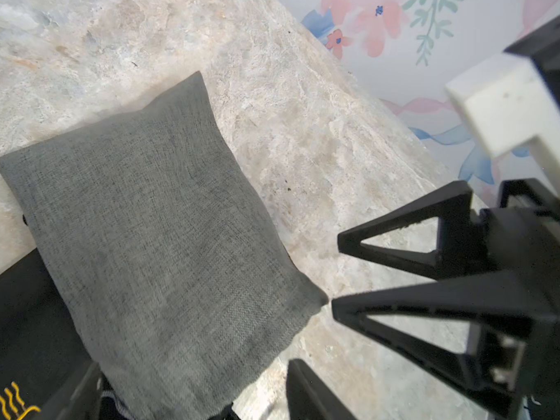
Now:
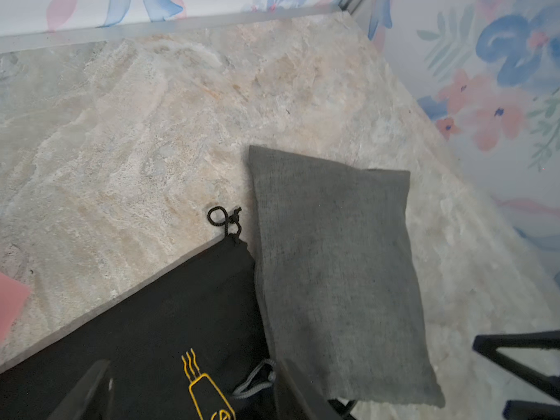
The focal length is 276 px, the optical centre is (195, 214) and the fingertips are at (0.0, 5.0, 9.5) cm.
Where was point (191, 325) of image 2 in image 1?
[8, 355]
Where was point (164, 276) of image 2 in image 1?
out of view
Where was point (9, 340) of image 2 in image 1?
out of view
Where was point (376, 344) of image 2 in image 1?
[215, 323]
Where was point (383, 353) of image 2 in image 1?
[230, 321]
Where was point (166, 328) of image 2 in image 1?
out of view
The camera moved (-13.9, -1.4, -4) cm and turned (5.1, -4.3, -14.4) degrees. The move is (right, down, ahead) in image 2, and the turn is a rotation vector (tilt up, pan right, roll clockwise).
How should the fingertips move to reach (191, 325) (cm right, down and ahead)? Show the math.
Same point in image 1: (8, 355)
Lens distortion: small
With the camera's turn undone = (8, 355) rotated by (-5.1, 4.3, 14.4) degrees = (-2, 330)
Shift in x = -2 - 191 = -193 px
Pixels from centre = -2 - 195 = -197 px
Depth = (focal length · move right - pixels from centre · move ahead) / shift = (276 · (-13.9) - (-197) · (-4)) / (-193) = (-3836.4 - 788) / (-193) = -4624.4 / (-193) = 24.0 cm
Right of the camera ≈ -0.3 cm
Down from the camera ≈ 9.1 cm
Offset = (right, down, depth) - fingertips = (-0.3, 9.1, 24.0) - (0.0, 5.0, 9.5) = (-0.3, 4.1, 14.5) cm
Would closing now pinch that exact spot? no
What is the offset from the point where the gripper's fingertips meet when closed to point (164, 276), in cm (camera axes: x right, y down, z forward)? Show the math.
Same point in image 1: out of view, so can't triangulate
Estimated depth ≈ 24.9 cm
Right of the camera ≈ -2.8 cm
Down from the camera ≈ 5.3 cm
Offset = (right, down, depth) - fingertips = (-2.8, 5.3, 24.9) - (0.0, 5.0, 9.5) = (-2.8, 0.3, 15.4) cm
Would closing now pinch that exact spot? no
